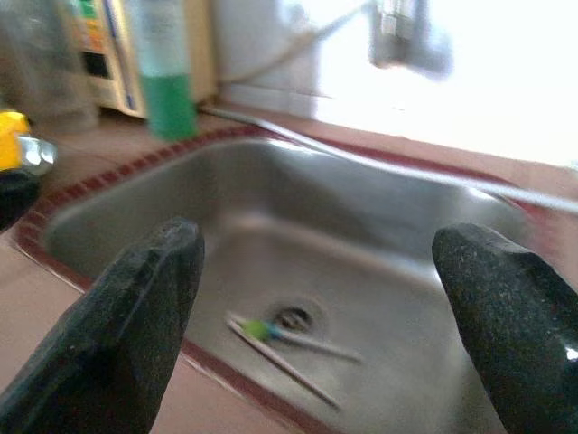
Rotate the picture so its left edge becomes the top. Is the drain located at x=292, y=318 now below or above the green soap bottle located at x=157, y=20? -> below
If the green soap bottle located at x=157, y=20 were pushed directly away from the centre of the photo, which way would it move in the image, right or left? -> left
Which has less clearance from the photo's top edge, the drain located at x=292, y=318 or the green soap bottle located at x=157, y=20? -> the green soap bottle
